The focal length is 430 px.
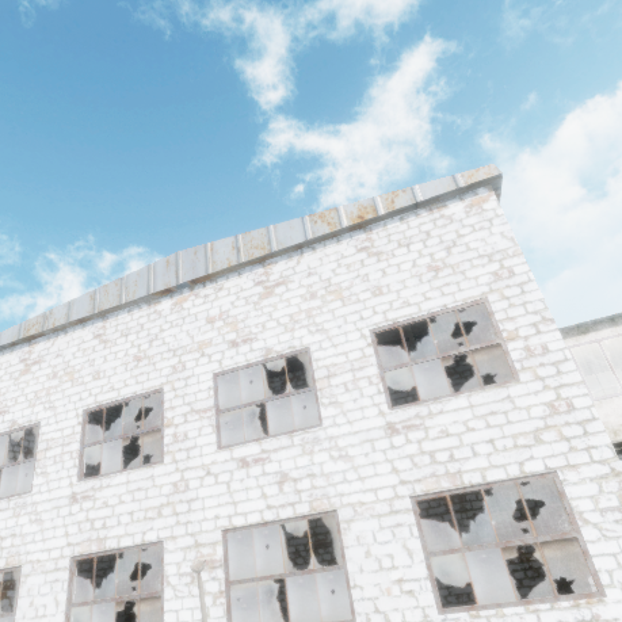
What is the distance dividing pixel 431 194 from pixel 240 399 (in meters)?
14.3

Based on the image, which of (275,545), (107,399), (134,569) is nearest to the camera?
(107,399)

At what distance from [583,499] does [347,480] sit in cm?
454

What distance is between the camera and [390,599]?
8504 millimetres

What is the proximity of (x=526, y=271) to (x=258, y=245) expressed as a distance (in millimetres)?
7203

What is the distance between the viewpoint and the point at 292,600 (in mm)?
17286

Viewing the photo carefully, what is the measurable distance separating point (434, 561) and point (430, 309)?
36.9ft

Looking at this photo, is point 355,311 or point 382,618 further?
point 355,311

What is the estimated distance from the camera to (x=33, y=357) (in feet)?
47.7

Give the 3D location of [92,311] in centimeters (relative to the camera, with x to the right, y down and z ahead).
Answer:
(-725, 1, 1409)

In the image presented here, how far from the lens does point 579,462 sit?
8.54m

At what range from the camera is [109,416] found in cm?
2124

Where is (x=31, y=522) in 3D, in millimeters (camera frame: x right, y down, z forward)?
(-7913, 5988, 11812)

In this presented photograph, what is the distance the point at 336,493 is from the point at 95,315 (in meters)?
9.79

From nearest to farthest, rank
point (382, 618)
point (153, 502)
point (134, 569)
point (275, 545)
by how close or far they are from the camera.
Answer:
1. point (382, 618)
2. point (153, 502)
3. point (275, 545)
4. point (134, 569)

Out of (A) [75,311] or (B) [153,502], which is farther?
(A) [75,311]

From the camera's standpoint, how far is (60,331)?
48.0 ft

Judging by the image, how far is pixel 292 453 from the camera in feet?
34.0

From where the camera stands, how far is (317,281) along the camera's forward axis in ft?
39.9

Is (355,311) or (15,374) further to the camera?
(15,374)

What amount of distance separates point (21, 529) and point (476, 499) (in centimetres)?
1549

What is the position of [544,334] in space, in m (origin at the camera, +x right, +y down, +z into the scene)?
(5.11, 0.52, 9.74)

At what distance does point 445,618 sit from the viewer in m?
8.12
